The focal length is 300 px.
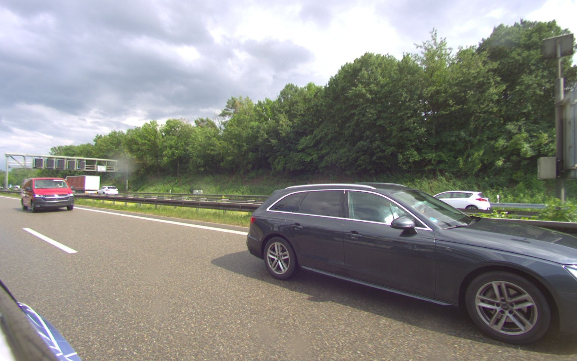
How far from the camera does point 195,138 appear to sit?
64.3 meters

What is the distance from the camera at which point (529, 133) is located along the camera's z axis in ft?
89.7

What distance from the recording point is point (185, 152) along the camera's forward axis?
70.6m

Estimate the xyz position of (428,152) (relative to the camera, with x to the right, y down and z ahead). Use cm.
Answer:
(1571, -289, 3262)

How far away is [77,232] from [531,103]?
37.6 meters

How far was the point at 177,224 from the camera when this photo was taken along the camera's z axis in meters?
11.1

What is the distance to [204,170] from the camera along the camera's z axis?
6058 cm

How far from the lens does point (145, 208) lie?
16.5 m

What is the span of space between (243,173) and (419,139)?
3144 cm

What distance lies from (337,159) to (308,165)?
767 centimetres

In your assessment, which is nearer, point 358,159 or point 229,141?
point 358,159

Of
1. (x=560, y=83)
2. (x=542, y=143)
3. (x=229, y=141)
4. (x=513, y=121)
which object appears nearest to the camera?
(x=560, y=83)

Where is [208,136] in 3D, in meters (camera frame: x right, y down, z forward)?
(-15.19, -8.44, 60.21)

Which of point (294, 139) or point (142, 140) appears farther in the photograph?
point (142, 140)

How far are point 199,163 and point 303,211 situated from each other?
57.2 m

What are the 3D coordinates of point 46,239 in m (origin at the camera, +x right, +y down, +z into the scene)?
(-6.67, 1.62, 8.42)

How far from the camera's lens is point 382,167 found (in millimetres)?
36512

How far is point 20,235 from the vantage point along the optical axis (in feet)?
29.2

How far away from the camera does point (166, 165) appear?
7649cm

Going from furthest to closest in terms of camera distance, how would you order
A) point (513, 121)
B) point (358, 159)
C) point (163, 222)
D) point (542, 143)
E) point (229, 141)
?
1. point (229, 141)
2. point (358, 159)
3. point (513, 121)
4. point (542, 143)
5. point (163, 222)

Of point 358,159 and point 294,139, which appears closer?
point 358,159

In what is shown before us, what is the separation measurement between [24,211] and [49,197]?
231 cm

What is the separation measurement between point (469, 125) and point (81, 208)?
3619cm
